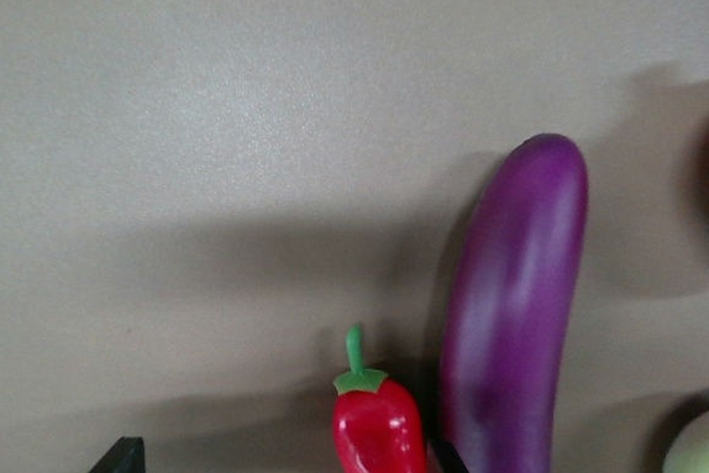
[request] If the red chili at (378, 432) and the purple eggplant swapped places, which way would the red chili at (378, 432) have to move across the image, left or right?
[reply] right
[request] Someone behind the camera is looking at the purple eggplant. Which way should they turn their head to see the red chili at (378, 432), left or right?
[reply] left
